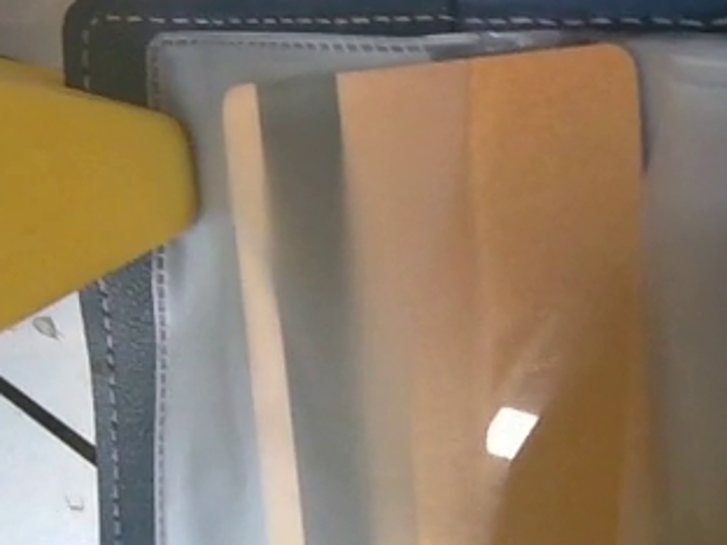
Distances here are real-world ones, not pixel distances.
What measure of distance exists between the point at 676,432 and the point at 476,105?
0.037m

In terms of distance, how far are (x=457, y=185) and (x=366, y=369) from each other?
0.087 feet

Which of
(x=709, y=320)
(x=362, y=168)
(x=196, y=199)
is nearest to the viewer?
(x=709, y=320)

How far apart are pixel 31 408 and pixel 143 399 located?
0.049 meters

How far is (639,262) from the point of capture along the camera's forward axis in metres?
0.084

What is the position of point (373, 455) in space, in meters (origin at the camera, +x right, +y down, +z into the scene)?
(0.001, 0.022, 0.111)

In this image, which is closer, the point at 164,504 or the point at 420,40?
the point at 420,40

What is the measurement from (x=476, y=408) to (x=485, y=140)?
0.029 metres

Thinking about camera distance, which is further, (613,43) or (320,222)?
(320,222)

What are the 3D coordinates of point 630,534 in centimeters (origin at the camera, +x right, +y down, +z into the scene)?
(2.7, 2.7, 9.0)

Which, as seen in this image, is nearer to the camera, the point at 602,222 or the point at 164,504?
the point at 602,222

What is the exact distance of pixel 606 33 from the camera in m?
0.082

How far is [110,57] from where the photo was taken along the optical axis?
131 mm

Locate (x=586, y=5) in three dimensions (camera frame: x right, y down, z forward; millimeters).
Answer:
(21, -25, 85)

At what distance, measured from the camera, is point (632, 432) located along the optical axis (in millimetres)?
88

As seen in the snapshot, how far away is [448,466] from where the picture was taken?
4.07 inches

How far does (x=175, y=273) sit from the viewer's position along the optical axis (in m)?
0.130

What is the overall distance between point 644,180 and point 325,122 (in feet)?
0.127

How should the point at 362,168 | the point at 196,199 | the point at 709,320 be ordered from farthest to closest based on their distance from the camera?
the point at 196,199
the point at 362,168
the point at 709,320

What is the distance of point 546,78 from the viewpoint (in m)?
0.086

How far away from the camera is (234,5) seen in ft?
0.381

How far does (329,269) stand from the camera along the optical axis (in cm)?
10.9
